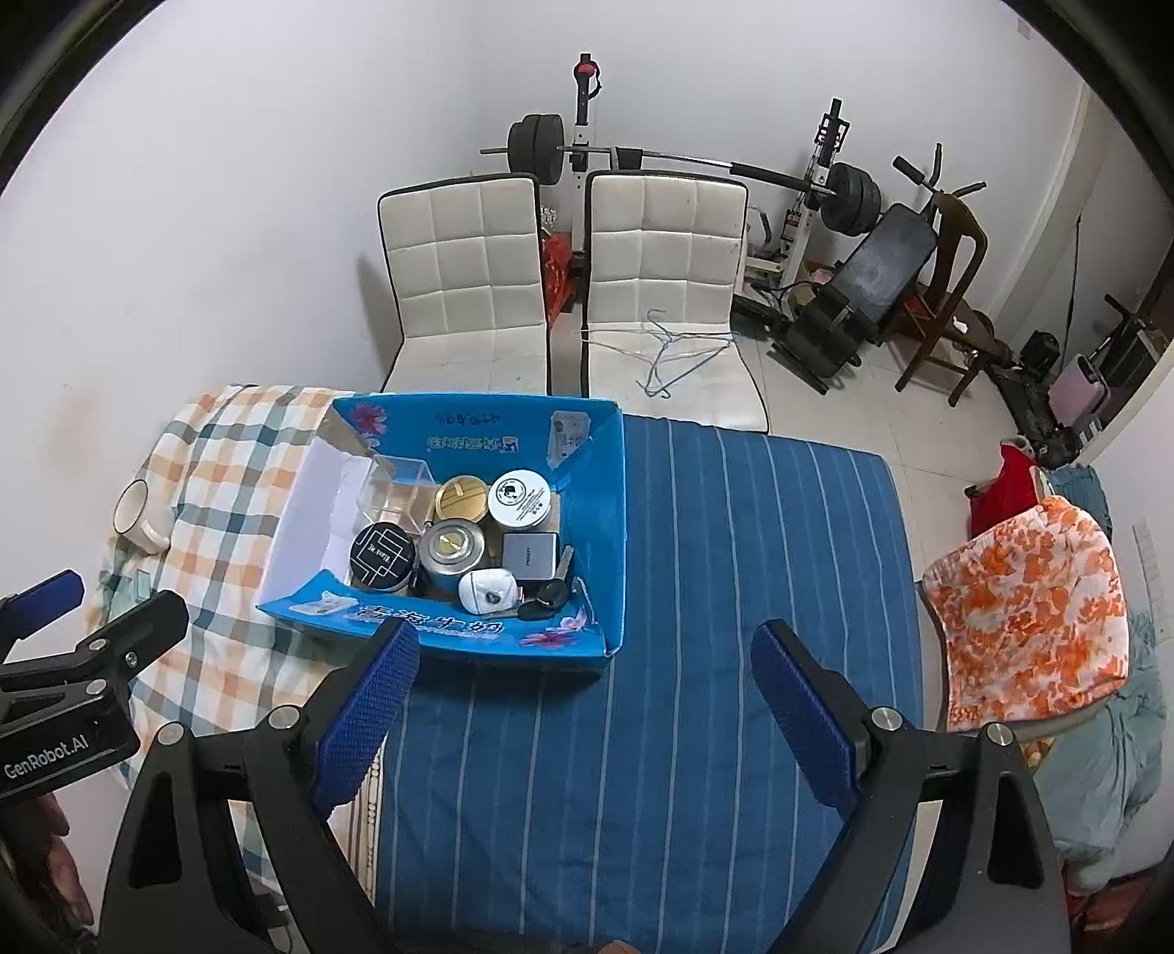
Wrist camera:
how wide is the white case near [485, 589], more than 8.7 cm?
No
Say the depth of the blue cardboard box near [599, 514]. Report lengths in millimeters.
Roughly 421 mm
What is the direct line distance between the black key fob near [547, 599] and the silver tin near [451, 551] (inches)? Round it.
Roughly 4 in
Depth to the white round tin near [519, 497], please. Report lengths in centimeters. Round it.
Roughly 47 cm
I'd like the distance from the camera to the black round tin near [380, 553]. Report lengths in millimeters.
Roughly 447 mm
